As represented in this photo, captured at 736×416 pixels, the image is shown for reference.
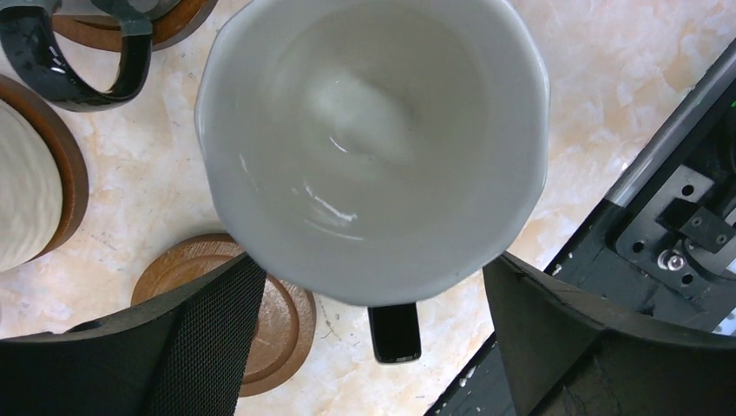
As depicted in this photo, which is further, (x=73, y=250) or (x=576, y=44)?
(x=73, y=250)

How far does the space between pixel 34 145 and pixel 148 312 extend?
6.44 inches

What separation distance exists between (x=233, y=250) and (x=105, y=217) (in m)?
0.08

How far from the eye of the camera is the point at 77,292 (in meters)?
0.23

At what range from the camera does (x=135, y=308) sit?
0.276 ft

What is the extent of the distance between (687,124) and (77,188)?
13.30 inches

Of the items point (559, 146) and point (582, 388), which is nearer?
point (582, 388)

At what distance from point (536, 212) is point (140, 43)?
0.22 m

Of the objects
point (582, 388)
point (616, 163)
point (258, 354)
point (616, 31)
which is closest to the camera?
point (582, 388)

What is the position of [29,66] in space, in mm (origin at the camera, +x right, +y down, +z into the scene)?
(-102, -42, 110)

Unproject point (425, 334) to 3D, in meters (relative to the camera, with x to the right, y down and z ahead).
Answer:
(0.034, 0.082, 0.245)

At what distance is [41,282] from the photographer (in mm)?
227

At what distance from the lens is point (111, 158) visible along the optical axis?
206mm

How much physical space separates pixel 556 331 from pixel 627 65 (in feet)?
0.58

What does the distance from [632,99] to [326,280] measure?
204 mm

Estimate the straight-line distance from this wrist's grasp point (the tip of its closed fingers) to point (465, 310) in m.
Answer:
0.12

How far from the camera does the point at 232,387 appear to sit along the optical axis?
0.11m

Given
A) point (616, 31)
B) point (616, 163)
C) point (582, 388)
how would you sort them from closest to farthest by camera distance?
point (582, 388), point (616, 31), point (616, 163)

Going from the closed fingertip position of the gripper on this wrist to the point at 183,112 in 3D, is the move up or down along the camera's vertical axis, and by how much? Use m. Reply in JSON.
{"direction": "up", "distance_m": 0.071}

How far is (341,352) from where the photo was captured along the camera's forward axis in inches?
9.74

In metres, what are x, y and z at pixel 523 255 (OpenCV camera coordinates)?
(0.092, 0.029, 0.230)

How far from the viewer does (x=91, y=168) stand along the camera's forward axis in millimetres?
207

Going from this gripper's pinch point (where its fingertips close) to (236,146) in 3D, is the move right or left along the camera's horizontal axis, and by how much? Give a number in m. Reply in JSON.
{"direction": "left", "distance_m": 0.032}

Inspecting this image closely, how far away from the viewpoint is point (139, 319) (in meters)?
0.08

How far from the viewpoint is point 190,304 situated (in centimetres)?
8.7

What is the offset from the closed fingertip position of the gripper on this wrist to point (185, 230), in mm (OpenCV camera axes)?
(-111, -6, 70)
